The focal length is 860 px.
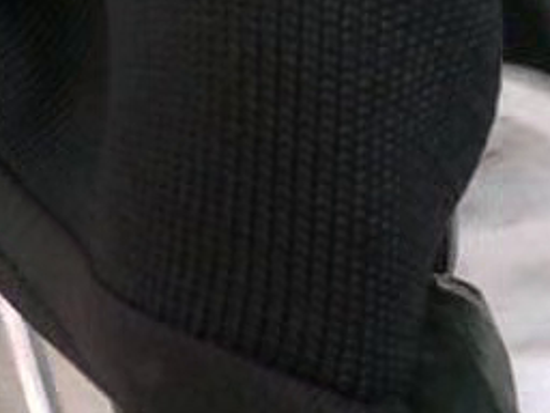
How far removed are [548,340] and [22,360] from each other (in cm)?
47.2

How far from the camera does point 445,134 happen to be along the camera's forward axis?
0.065m

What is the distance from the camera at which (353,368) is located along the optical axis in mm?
59

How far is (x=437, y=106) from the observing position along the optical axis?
0.211 feet

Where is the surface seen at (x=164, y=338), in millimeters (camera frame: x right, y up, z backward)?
(-8, -9, -60)

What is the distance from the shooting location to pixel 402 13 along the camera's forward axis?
63 mm

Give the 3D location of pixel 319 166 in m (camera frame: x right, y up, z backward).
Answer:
(0.003, 0.003, -0.060)

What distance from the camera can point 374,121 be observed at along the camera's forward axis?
0.201 ft

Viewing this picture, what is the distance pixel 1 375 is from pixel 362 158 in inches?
33.04

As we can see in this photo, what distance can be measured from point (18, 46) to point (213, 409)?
0.186 feet

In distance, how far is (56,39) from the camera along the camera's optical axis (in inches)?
3.90

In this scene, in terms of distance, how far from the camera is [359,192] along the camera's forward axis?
0.060 meters

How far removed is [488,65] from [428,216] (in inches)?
0.52

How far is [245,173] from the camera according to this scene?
60mm

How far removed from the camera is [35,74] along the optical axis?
0.322ft

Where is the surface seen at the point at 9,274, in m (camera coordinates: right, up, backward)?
(-0.032, -0.008, -0.101)
